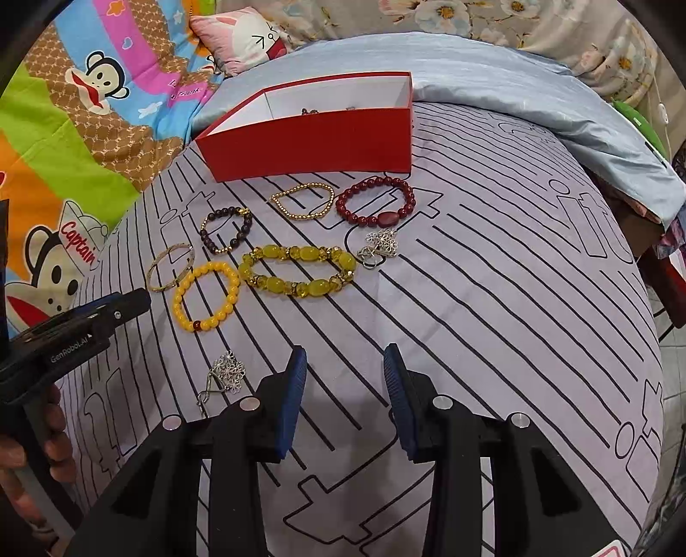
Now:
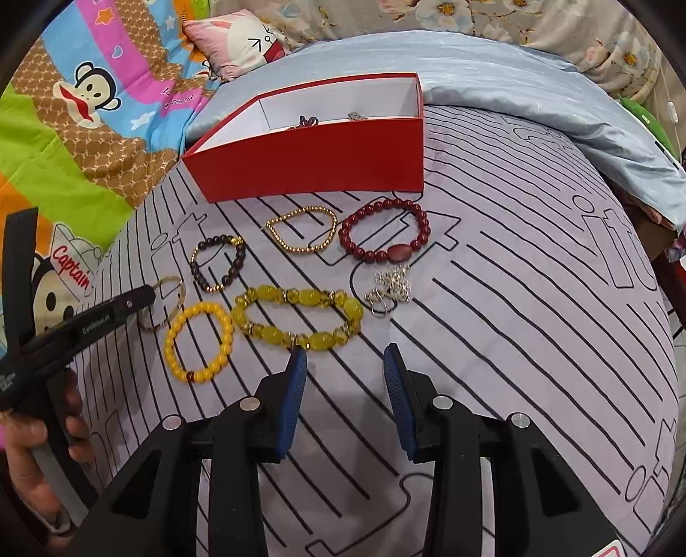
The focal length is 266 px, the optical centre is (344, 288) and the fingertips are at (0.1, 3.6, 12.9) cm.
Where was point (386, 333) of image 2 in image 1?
[375, 282]
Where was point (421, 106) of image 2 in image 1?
[411, 100]
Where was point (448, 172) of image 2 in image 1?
[434, 157]
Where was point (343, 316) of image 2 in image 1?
[338, 268]
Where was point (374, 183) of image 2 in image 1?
[367, 165]
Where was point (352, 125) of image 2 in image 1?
[348, 114]
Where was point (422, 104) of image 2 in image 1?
[413, 99]
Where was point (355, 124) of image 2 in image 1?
[350, 113]
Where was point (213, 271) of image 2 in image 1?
[221, 237]
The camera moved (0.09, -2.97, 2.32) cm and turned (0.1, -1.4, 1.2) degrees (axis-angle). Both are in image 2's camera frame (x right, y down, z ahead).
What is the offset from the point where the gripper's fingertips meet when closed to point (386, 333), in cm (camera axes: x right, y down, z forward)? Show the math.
In image 1: (375, 282)
Lens distortion: small
With the camera's turn undone = (375, 282) rotated by (-0.1, 1.4, -1.2) degrees = (381, 282)
Shift in y = 282 - 333 = -51 px
Pixels from centre = 282 - 288 = -6 px
Depth = (focal length × move down - pixels from centre × move ahead) / shift = (266 × (-2.97) - (-6) × 2.32) / (-51) = (-790.02 - (-13.92)) / (-51) = -776.1 / (-51) = 15.2 cm
Right of the camera = (x - centre x) × depth / focal length = (386 - 344) × 15.2 / 266 = 2.4 cm
Down from the camera = (y - centre y) × depth / focal length = (333 - 288) × 15.2 / 266 = 2.6 cm
From the fingertips = (right, down, depth) - fingertips = (2.4, 2.6, 15.2) - (0.1, 3.6, 12.9) = (2.3, -1.0, 2.3) cm
Is that point where the fingertips would close? no
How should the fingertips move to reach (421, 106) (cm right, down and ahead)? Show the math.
In image 1: (411, 100)
Lens distortion: too large to triangulate
Estimated depth ≈ 16.4 cm
Right of the camera ≈ 5.9 cm
Down from the camera ≈ -14.0 cm
From the fingertips = (right, down, depth) - fingertips = (5.9, -14.0, 16.4) - (0.1, 3.6, 12.9) = (5.8, -17.6, 3.5) cm
Is that point where the fingertips would close? no
